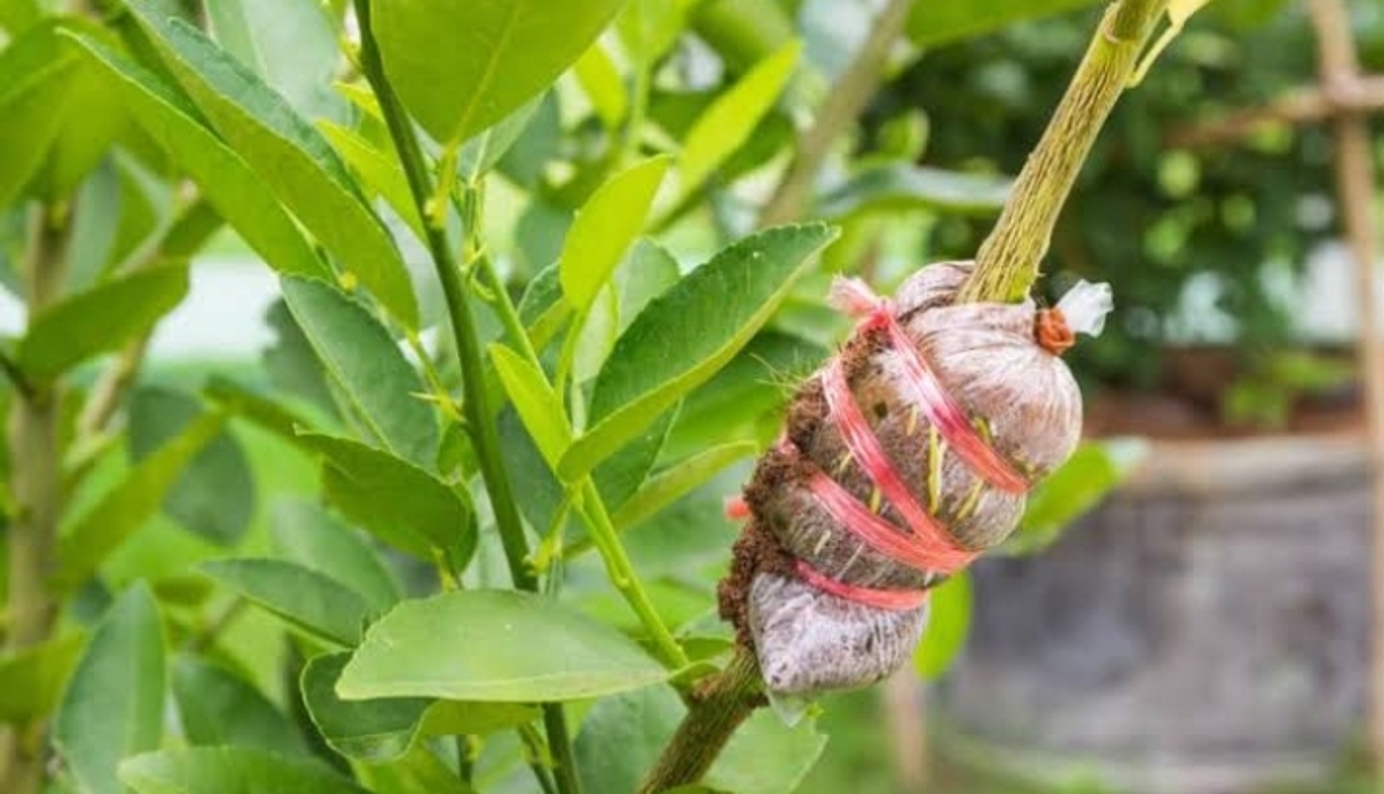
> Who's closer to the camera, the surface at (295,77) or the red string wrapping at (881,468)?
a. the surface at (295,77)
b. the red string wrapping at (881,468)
b
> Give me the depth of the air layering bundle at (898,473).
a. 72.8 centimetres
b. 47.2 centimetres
a
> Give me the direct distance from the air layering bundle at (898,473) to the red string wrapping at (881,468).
0.4 centimetres.
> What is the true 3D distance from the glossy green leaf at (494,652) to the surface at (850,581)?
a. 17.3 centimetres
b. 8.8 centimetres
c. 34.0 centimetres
b
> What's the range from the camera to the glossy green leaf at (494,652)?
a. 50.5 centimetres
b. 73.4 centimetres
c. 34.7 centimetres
b
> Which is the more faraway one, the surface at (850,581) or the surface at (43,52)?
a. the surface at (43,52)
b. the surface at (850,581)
a
